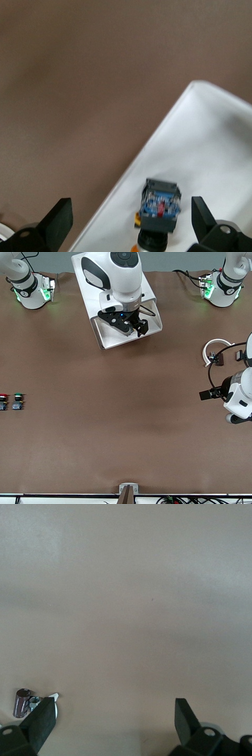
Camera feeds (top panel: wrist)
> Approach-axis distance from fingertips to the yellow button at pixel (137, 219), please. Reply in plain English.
The approach-axis offset between the TCP and the yellow button at pixel (137, 219) is 4.8 cm.
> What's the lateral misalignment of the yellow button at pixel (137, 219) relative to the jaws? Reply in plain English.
To line the gripper up with the yellow button at pixel (137, 219), it needs to move 0.3 cm to the right.
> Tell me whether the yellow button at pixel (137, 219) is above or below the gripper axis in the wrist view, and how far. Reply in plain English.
According to the wrist camera, the yellow button at pixel (137, 219) sits relative to the claw's center line at 4.6 cm down.
